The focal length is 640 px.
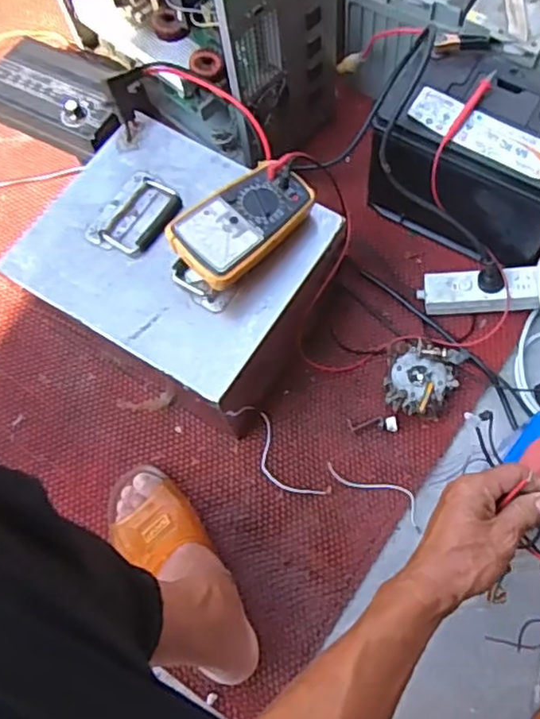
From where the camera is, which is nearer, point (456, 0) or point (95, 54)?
point (456, 0)

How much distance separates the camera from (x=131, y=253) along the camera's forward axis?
74.4 centimetres

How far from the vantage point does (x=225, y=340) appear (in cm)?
69.9

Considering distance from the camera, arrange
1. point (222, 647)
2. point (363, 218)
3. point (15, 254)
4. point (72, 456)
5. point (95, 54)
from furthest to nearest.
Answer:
point (95, 54) > point (363, 218) > point (72, 456) > point (15, 254) > point (222, 647)

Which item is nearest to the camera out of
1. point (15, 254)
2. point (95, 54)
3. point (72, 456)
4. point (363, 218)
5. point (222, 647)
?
point (222, 647)

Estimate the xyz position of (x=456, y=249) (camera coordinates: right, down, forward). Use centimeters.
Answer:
(26.8, -15.9, 89.1)

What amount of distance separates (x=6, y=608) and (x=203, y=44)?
0.769 m

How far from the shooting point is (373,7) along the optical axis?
851 mm

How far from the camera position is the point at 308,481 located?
80.4cm

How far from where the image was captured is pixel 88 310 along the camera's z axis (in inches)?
28.71

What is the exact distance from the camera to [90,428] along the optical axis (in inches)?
33.12

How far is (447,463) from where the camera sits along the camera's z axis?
792 millimetres

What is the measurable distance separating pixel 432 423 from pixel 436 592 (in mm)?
365

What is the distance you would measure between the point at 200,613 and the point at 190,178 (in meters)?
0.488

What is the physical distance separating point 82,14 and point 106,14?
0.248 feet

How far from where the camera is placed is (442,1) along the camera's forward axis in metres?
0.797

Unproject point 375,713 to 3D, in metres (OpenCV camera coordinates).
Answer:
(0.067, 0.222, 0.402)

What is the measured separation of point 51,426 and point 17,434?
4.2cm

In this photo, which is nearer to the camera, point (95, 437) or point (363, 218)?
point (95, 437)

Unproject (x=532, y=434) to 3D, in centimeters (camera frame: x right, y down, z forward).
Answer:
(28.4, 8.1, 67.0)

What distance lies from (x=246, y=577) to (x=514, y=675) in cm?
32.5

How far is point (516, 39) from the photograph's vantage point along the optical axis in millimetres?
761
